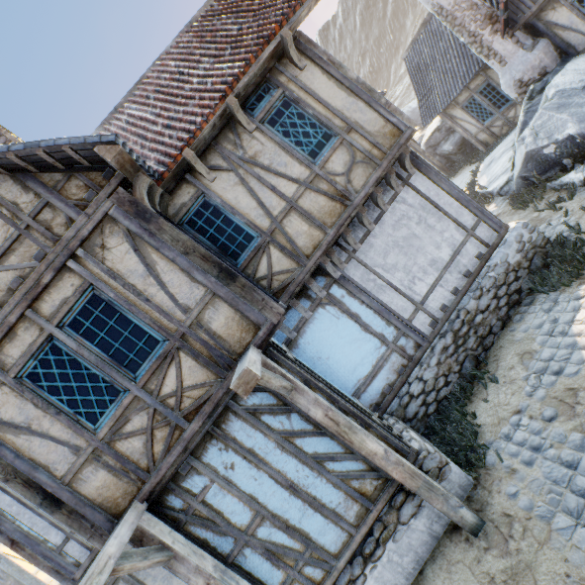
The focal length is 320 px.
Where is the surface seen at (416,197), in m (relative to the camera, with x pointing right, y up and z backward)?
(2.65, 2.05, -6.76)

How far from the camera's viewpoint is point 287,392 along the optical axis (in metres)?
4.28

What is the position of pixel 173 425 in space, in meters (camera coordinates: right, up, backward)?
(-1.67, -1.86, -4.49)

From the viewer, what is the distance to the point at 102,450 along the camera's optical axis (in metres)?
4.37

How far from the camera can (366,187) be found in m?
6.01

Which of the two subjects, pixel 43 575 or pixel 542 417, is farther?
pixel 43 575

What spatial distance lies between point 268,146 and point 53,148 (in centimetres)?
336

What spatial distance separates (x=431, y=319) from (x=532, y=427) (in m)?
2.48

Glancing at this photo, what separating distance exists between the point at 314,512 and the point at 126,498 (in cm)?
270

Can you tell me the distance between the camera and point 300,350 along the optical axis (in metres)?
6.46

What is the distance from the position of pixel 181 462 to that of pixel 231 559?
5.21ft

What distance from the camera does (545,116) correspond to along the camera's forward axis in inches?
316

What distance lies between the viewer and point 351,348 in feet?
21.5

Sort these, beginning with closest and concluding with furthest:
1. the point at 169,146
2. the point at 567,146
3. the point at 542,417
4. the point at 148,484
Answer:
the point at 148,484 < the point at 542,417 < the point at 169,146 < the point at 567,146

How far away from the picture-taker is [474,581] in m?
4.22

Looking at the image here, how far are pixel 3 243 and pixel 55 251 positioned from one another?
71cm

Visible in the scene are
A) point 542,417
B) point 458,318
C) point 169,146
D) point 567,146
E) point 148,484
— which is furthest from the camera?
point 567,146

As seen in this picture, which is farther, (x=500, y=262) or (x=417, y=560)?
(x=500, y=262)

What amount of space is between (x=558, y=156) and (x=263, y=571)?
1091cm

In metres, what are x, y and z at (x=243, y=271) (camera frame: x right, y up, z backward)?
(-0.89, 0.39, -5.80)

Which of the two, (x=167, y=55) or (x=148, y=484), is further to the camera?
(x=167, y=55)

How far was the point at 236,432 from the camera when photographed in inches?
188

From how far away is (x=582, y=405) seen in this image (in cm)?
442
